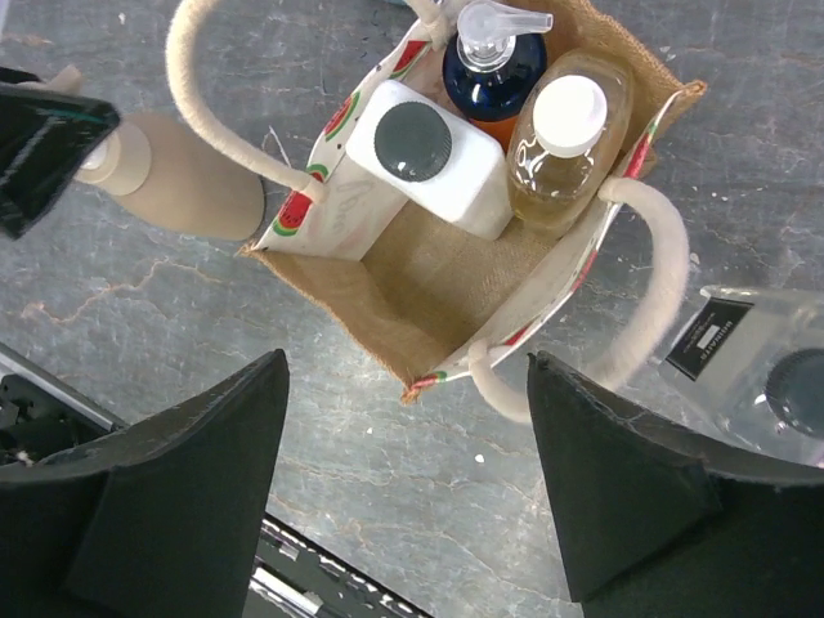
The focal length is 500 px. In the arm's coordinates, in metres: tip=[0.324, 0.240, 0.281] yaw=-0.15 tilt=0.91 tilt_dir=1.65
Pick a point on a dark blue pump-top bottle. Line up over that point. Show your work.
Dark blue pump-top bottle: at (496, 54)
Where the gripper would land: (476, 338)
Offset right in the image: about 0.016 m
Offset up in the image: about 0.137 m
Image right, in the arm's axes = (cos(yaw), sin(yaw)) = (cos(-0.15), sin(-0.15)) = (0.989, -0.149)
Image up, in the arm's axes = (-sin(yaw), cos(yaw)) = (0.149, 0.989)
Move = offset right * image right + offset up * image up = 0.016 * (0.989, -0.149) + 0.137 * (0.149, 0.989) = (0.036, 0.133) m
Goal = tip + move = (0.324, 0.240) + (0.036, 0.133) = (0.360, 0.373) m
Distance to move = sqrt(0.036^2 + 0.133^2) = 0.138 m
Lined up to begin with (within 0.02 m)? 0.138 >= 0.02, so no
